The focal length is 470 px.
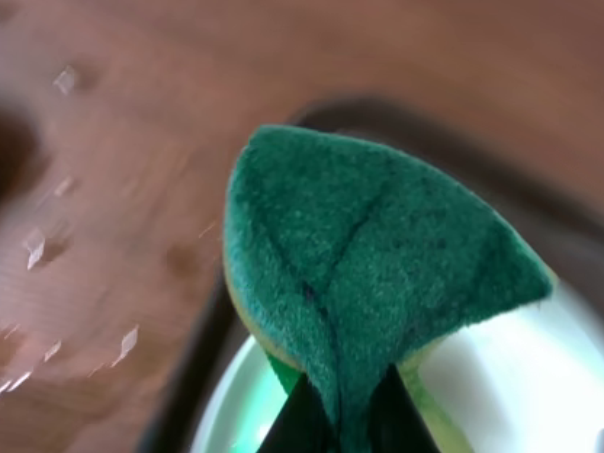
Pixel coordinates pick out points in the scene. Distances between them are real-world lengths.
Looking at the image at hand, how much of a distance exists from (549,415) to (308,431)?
173 millimetres

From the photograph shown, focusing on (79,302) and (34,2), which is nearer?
(79,302)

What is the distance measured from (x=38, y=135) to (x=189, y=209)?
60 mm

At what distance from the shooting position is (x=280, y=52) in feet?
0.747

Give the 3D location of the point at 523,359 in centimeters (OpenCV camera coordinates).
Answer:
(9.9, 5.9, 20.0)

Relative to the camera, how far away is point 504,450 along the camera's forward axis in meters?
0.184

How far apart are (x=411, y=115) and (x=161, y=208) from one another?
0.124m

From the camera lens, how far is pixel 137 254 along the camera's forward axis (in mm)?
178

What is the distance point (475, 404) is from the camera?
0.188 meters

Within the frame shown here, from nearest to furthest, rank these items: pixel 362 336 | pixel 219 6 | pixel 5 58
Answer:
1. pixel 362 336
2. pixel 5 58
3. pixel 219 6

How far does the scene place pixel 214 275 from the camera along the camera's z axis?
18.3 cm

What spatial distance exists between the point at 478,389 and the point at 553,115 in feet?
0.570

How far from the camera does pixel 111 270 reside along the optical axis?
0.174m

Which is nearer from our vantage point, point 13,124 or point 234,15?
point 13,124

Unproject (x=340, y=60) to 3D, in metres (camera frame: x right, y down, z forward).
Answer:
(0.020, -0.084, 0.236)

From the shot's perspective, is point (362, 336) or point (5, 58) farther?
point (5, 58)

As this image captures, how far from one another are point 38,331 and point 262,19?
0.165 m

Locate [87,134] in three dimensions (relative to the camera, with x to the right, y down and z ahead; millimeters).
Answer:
(-81, -35, 189)

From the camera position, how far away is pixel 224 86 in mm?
213

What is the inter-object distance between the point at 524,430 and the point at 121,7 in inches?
9.87

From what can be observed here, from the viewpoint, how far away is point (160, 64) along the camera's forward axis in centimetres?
20.8

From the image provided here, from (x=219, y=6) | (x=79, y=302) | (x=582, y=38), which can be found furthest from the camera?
(x=582, y=38)

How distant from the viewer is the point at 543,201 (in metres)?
0.239
